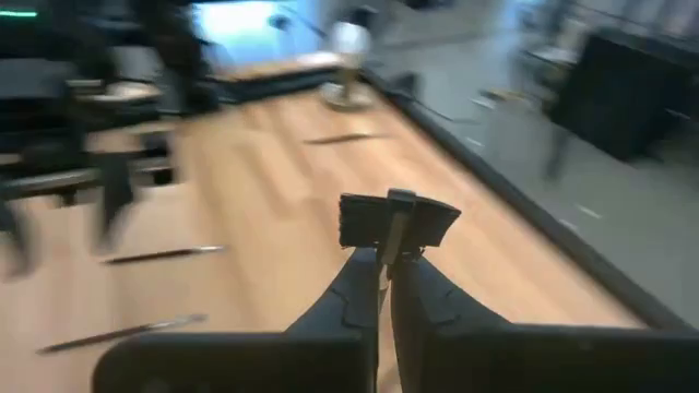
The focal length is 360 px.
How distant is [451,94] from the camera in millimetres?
2539

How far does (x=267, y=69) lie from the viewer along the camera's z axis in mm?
791

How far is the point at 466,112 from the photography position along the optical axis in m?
2.370

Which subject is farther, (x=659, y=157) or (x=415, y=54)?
(x=415, y=54)

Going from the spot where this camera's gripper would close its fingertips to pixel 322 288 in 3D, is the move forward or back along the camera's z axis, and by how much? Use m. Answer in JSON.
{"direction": "forward", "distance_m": 0.305}

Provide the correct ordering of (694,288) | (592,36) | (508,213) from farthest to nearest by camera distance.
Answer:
(592,36) > (694,288) > (508,213)

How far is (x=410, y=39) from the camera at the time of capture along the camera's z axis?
326.2cm

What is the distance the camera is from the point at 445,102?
8.069 ft

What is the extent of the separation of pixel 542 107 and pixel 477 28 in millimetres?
1559

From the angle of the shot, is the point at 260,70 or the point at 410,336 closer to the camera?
the point at 410,336

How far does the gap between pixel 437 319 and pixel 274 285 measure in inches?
14.76

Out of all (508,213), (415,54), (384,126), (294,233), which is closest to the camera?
(294,233)

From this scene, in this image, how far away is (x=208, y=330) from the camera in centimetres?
37.2

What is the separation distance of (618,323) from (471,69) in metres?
2.827

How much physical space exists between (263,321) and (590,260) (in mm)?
406

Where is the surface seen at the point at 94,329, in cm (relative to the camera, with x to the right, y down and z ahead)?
(-26.3, 13.6, 36.6)

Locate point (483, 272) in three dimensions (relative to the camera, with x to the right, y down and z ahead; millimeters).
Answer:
(171, 92, 441)

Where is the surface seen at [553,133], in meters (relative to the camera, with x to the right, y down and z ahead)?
(1.297, -0.408, 2.206)

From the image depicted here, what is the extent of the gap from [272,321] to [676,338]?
0.383 m

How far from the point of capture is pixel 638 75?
72.63 inches

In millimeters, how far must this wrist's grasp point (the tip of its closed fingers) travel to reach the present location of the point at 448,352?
54

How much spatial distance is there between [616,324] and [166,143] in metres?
0.503

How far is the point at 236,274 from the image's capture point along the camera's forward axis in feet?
1.386

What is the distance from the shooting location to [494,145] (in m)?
2.110

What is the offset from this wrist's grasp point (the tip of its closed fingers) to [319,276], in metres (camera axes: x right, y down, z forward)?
(-0.043, 0.075, 0.317)

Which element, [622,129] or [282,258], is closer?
[282,258]

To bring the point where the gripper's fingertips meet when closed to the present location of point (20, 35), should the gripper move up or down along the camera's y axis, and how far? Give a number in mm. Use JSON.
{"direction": "up", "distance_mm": 142}
